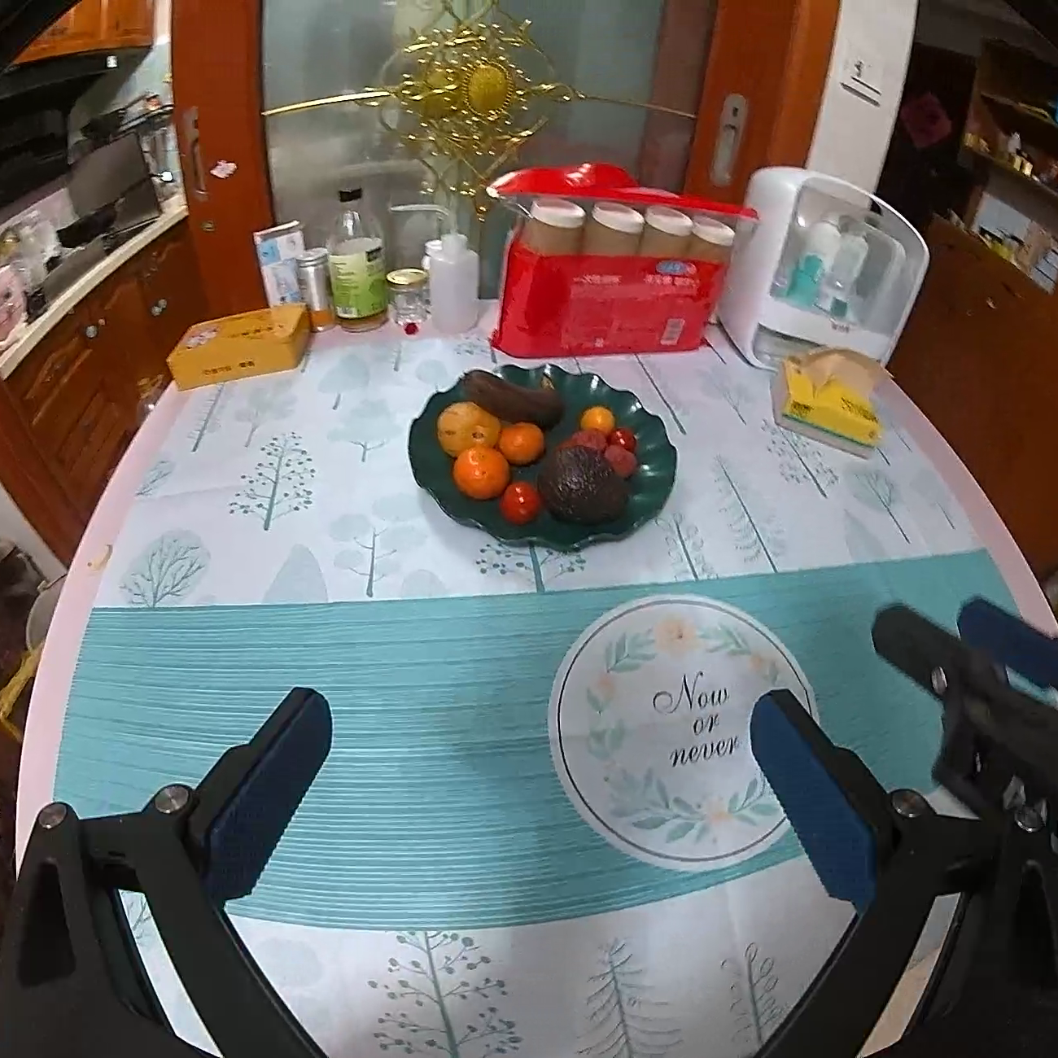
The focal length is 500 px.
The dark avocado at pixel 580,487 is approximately 6.8 centimetres in width.
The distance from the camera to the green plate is 44.0 centimetres.
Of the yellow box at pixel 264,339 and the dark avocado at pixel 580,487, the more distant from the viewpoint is the yellow box.
